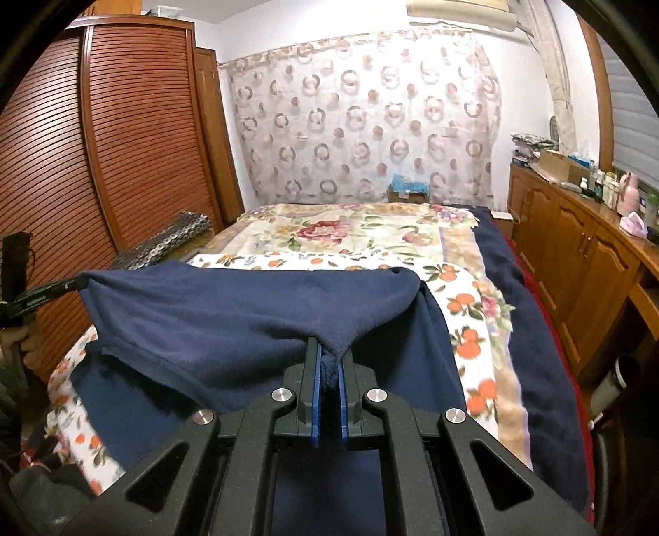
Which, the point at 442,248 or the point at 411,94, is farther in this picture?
the point at 411,94

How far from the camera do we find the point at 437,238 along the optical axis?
101.4cm

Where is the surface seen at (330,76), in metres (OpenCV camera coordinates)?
(0.027, -1.566, 1.500)

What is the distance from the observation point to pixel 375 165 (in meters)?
1.86

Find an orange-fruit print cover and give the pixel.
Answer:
(470,313)

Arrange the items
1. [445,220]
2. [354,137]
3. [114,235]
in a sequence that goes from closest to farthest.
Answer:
1. [114,235]
2. [445,220]
3. [354,137]

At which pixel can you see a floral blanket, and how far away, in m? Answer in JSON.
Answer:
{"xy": [350, 235], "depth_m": 1.108}

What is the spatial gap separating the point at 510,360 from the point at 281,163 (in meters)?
2.13

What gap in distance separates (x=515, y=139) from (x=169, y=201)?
2.27m

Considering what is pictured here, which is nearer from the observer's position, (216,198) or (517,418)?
(517,418)

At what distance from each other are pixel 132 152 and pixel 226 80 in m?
1.52

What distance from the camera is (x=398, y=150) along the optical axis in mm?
1738

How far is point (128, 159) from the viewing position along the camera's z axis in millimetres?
734

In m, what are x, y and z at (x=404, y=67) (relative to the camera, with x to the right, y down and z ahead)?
(0.569, -1.565, 1.326)

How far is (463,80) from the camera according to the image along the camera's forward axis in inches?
48.59

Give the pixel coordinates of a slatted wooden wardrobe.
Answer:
(124, 144)

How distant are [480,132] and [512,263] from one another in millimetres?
1301

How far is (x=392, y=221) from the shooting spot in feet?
3.91

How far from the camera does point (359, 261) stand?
1.372 ft

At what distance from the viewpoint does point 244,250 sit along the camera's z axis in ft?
3.53
